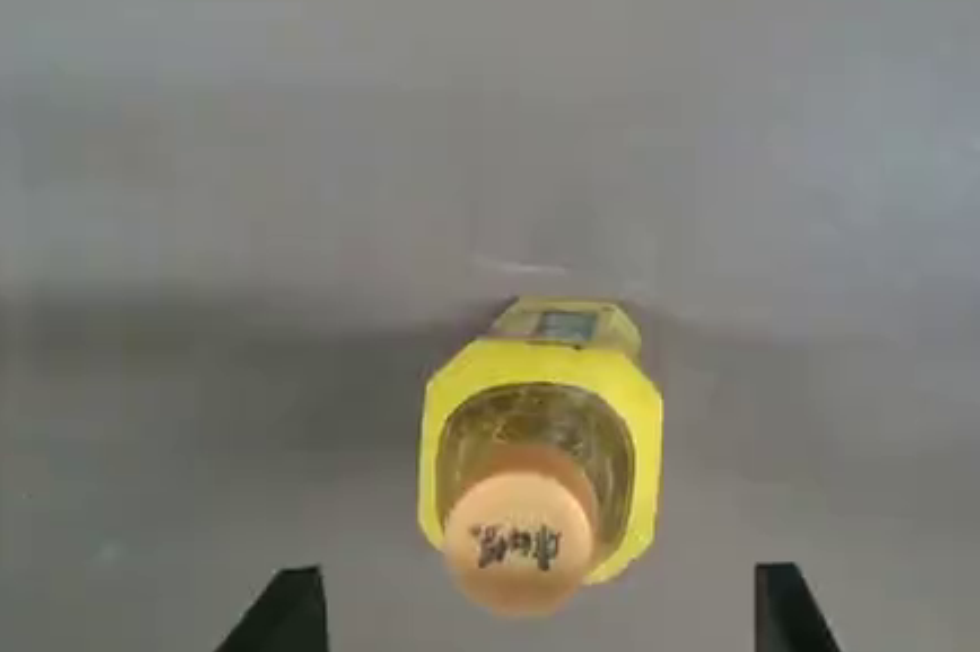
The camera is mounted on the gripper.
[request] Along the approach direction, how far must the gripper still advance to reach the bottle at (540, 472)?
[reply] 1.1cm
